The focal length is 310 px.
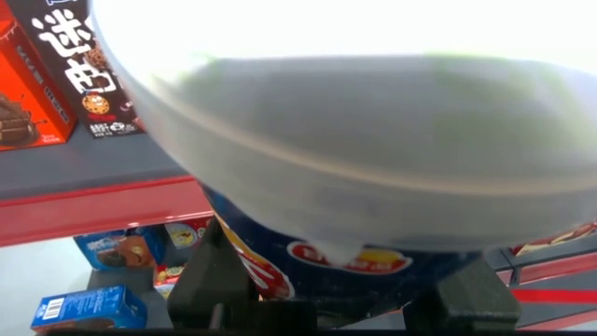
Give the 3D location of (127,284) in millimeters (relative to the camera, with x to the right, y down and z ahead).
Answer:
(-335, 217, 595)

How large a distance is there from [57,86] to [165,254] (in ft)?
1.340

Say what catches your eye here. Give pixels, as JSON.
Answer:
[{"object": "translucent lid", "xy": [373, 201]}]

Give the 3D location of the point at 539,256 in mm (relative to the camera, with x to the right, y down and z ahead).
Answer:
(543, 190, 700)

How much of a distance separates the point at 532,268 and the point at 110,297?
0.852 meters

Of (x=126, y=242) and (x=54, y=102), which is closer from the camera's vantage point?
(x=54, y=102)

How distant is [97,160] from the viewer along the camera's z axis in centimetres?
27.7

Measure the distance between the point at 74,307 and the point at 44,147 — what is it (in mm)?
324

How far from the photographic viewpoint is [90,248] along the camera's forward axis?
57.7cm

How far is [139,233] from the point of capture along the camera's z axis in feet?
1.842

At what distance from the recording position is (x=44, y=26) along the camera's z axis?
0.729 ft

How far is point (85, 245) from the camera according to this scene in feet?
1.886

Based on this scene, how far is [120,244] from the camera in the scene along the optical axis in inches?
22.37

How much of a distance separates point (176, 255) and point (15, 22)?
0.463 meters

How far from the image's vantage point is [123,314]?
0.497 m

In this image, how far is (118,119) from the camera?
284 mm

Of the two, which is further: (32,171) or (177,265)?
(177,265)
